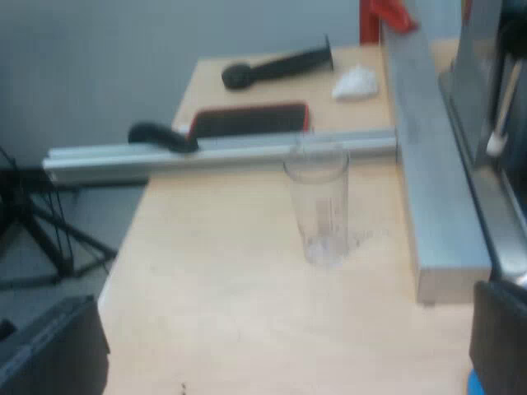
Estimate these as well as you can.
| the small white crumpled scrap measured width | 2.0 in |
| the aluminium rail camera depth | 22.2 in |
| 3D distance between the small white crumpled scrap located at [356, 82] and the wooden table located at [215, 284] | 13.0 in |
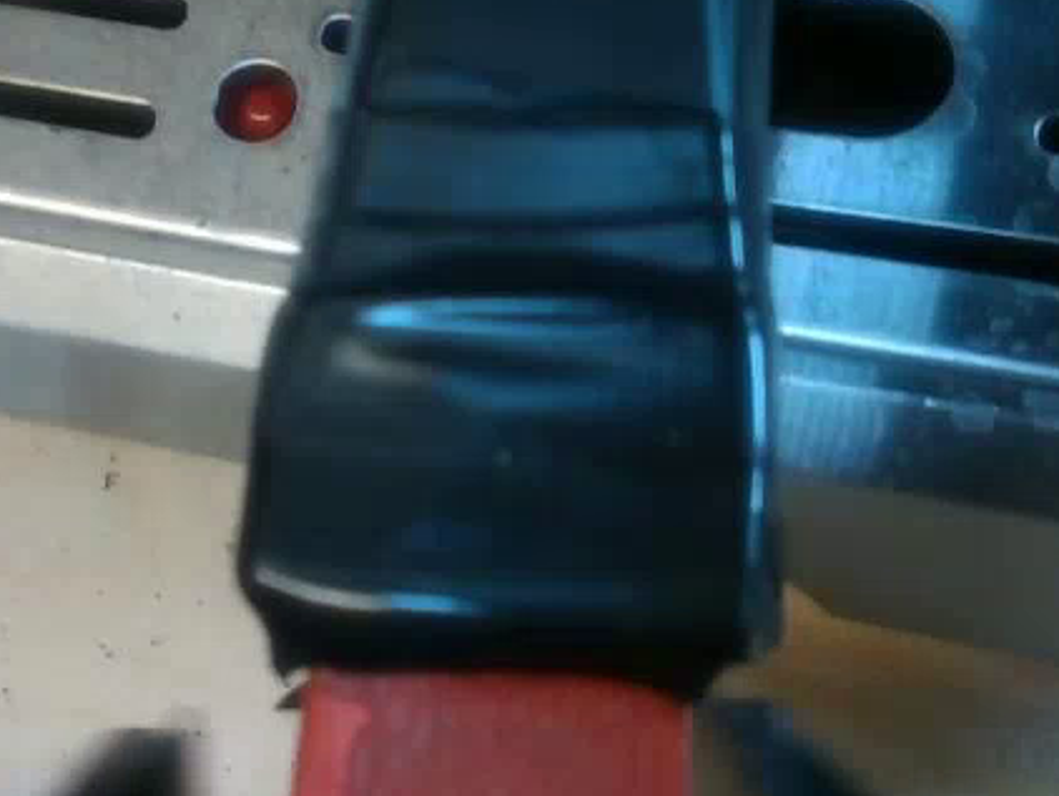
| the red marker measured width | 0.4 in |
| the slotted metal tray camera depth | 7.0 in |
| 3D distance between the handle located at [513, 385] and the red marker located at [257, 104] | 5.0 in |
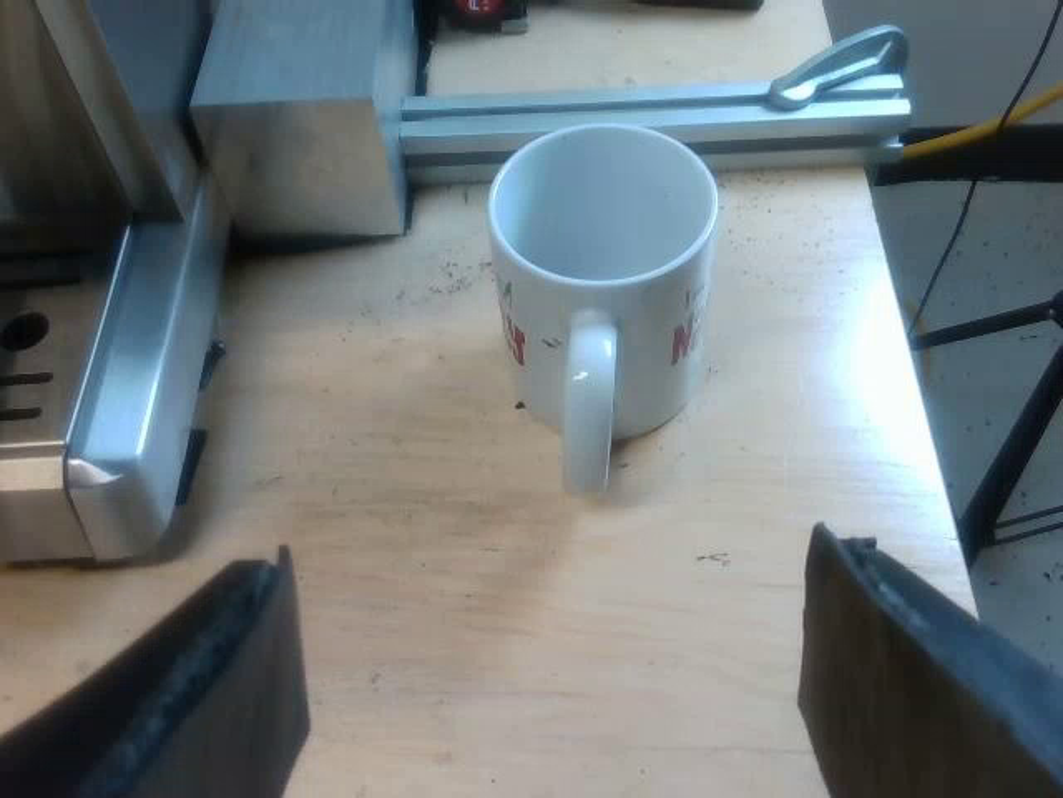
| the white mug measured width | 2.9 in |
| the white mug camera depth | 16.8 in |
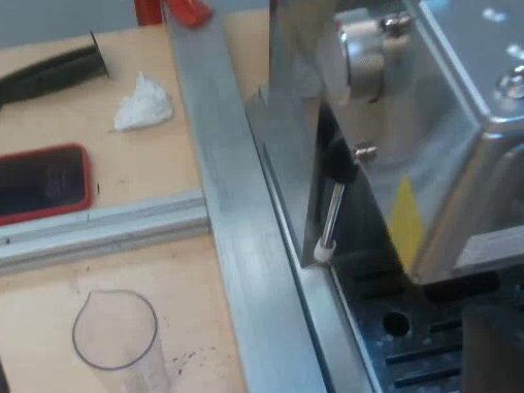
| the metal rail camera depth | 19.7 in |
